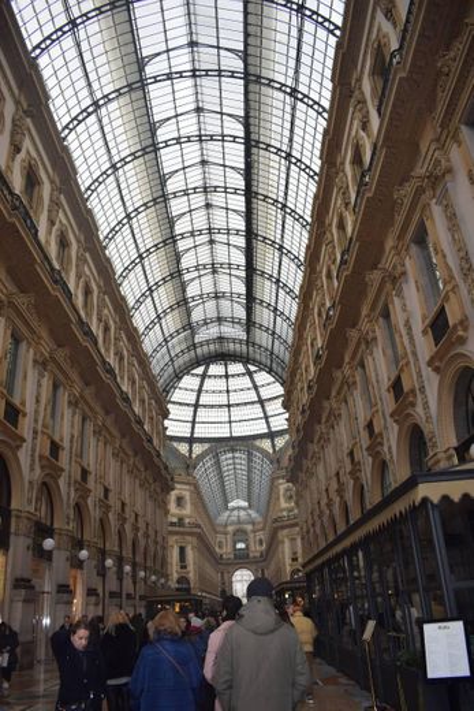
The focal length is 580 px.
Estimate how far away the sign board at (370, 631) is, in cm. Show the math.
Edge pixels: (373, 619), (365, 642)
True size: about 37.8 cm
Size in the image = sqrt((373 - 365)^2 + (642 - 619)^2) = 24 px
Distance = focal length * true size / size in the image = 580 * 37.8 / 24 = 913.5 cm
